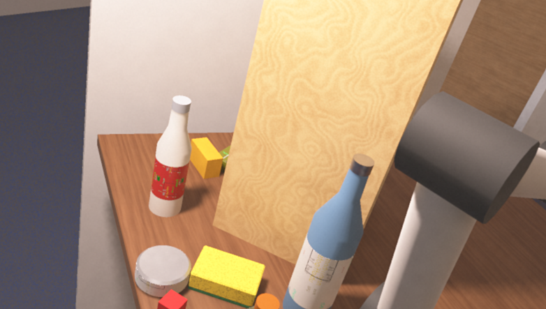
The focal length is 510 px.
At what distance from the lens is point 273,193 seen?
875mm

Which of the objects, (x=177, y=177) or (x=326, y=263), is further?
(x=177, y=177)

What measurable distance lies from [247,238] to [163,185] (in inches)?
7.06

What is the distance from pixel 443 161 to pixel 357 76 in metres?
0.382

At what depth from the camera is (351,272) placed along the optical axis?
3.090 ft

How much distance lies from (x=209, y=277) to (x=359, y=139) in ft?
1.041

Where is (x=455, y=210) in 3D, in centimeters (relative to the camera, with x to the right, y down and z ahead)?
(14.1, 4.3, 39.4)

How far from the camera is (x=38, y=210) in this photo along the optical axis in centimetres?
203.0

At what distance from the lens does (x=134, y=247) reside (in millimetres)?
868

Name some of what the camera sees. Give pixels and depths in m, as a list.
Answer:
- bottle (329, 247): 0.723 m
- block (205, 157): 1.053 m
- can (162, 270): 0.794 m

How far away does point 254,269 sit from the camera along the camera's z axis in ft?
2.755

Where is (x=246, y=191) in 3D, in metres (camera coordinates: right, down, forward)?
(-0.046, 0.065, 0.895)

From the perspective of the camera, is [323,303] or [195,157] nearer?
[323,303]

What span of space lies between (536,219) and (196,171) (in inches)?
32.96

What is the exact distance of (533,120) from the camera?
215.5 cm

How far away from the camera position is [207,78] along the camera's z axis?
1.275 meters

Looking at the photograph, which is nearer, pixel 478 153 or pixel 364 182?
pixel 478 153

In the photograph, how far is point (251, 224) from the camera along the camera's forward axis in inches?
36.32
